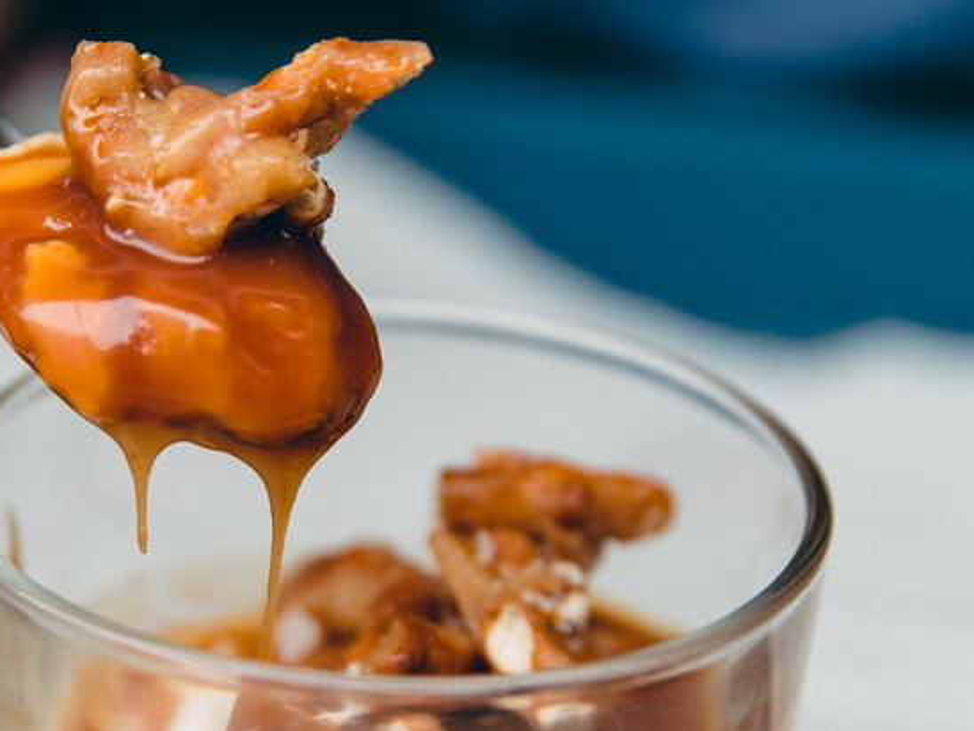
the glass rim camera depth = 21cm
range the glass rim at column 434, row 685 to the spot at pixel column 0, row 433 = 7cm
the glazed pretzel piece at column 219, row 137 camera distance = 22cm
